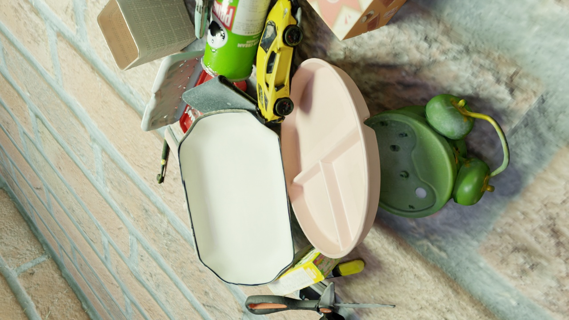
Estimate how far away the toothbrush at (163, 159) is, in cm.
89.2
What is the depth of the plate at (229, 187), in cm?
60.1
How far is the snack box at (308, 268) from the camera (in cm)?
60.4
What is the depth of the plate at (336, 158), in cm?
47.8
